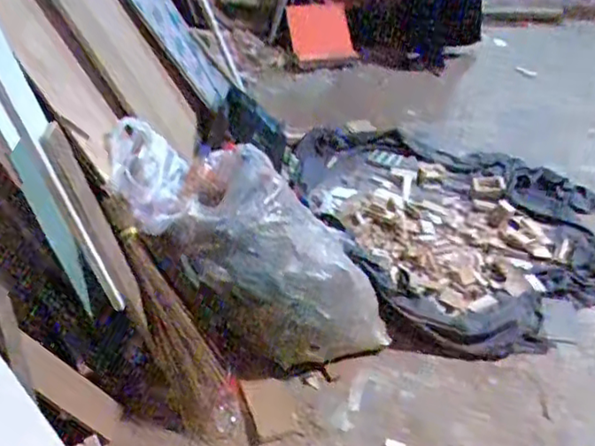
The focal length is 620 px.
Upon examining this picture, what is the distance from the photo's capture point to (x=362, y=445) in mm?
1461

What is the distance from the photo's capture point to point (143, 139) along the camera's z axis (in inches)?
66.04

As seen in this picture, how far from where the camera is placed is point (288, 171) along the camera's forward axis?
2360 millimetres

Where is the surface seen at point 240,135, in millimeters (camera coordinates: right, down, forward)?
(-222, -340, 2421)

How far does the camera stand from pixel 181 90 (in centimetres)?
229.3

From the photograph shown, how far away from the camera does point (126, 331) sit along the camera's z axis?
1452 mm

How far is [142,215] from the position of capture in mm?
1510

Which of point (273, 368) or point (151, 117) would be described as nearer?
point (273, 368)

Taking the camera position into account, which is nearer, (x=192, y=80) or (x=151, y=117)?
(x=151, y=117)

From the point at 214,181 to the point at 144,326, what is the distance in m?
0.403

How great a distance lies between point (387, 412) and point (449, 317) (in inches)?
14.37

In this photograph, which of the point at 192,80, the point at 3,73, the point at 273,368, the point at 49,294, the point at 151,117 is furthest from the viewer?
the point at 192,80

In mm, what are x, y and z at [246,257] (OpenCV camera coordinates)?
(-126, 85, 1539)

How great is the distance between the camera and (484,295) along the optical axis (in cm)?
181.2

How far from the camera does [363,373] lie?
1.630 metres

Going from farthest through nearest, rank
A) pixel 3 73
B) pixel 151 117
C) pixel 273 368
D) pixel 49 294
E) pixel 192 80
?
1. pixel 192 80
2. pixel 151 117
3. pixel 273 368
4. pixel 49 294
5. pixel 3 73

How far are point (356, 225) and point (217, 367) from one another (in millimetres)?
757

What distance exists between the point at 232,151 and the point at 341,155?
1.111 meters

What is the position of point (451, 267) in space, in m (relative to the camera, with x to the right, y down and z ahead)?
(0.490, 0.142, 1.960)

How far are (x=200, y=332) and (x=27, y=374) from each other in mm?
396

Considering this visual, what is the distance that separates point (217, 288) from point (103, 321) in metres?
0.277

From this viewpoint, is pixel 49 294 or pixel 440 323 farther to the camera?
pixel 440 323

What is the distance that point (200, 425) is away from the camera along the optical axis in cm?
150.8
